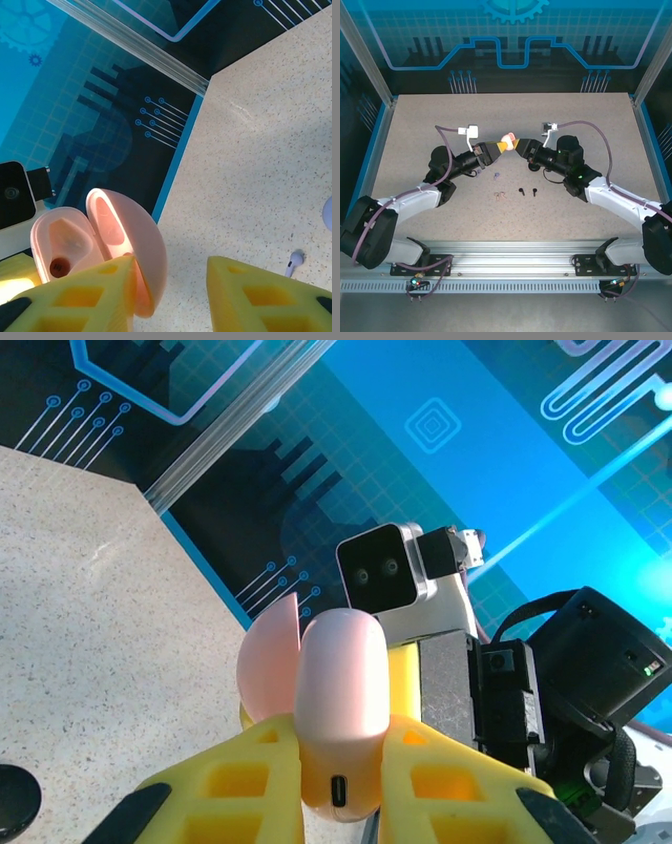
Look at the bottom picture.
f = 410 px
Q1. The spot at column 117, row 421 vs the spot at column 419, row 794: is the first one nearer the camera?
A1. no

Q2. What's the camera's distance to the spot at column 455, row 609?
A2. 19.9 centimeters

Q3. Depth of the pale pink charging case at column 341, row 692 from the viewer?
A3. 7.9 centimeters

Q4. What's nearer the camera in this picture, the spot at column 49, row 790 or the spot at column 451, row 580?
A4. the spot at column 451, row 580

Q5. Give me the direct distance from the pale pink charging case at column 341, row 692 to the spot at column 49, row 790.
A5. 32.8 centimeters

